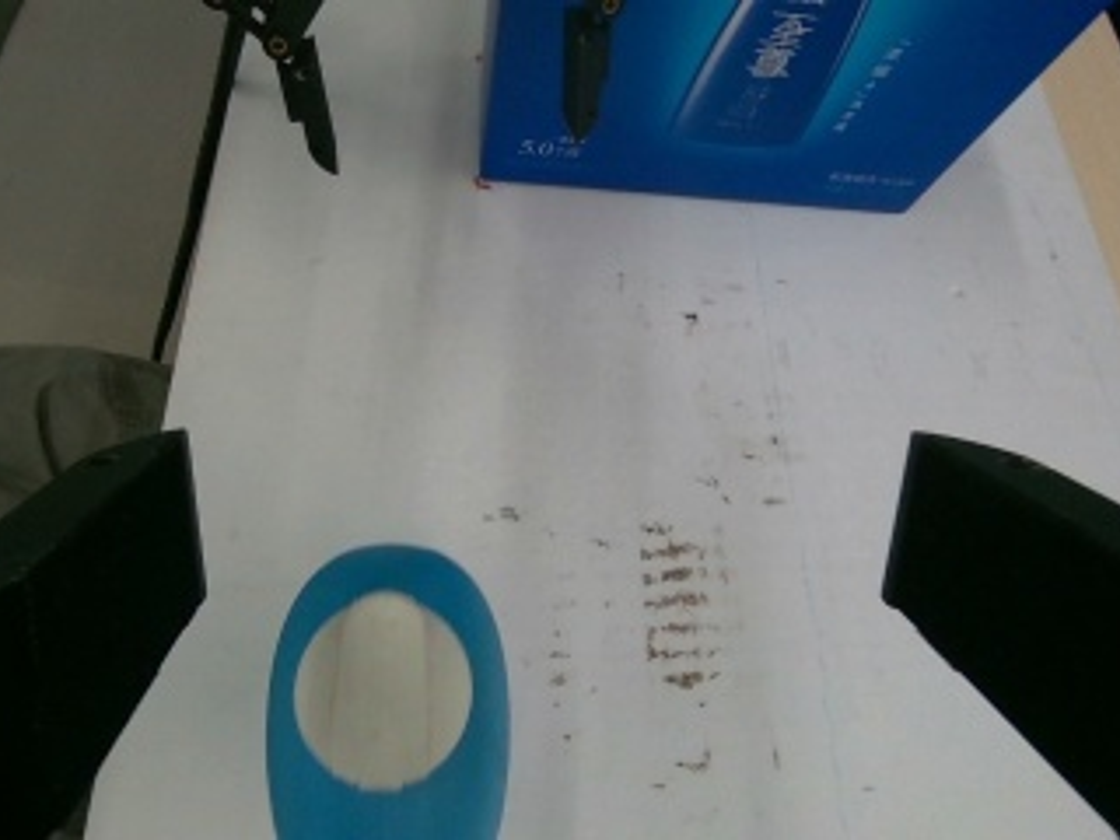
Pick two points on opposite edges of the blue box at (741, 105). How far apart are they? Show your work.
Actual span ≈ 24.6 cm
Edge pixels: (488, 105), (1006, 105)
Span in the image = 1006 − 488 = 518 px
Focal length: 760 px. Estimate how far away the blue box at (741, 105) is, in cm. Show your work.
Distance = focal length × actual span / span in the image = 760 × 24.6 / 518 = 36.1 cm
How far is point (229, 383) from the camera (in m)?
0.37
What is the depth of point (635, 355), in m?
0.38
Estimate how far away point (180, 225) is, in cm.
115.8
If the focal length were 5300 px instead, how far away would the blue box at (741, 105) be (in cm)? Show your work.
Distance = focal length × actual span / span in the image = 5300 × 24.6 / 518 = 251.7 cm
